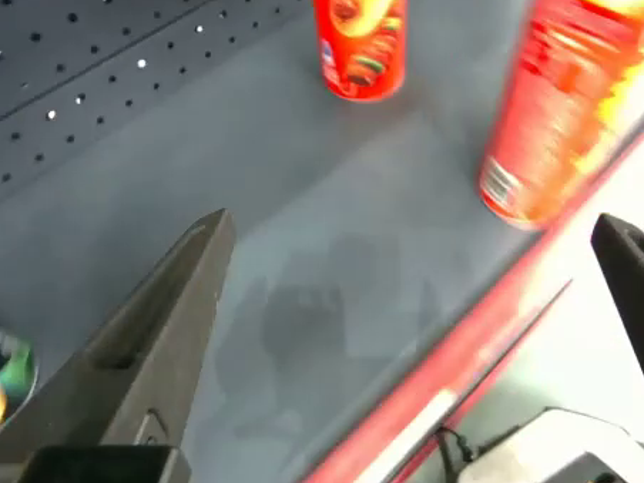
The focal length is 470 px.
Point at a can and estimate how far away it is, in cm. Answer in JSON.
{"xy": [361, 10], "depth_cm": 30.2}
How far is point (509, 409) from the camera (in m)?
0.28
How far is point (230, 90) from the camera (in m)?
0.39
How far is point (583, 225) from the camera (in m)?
0.33
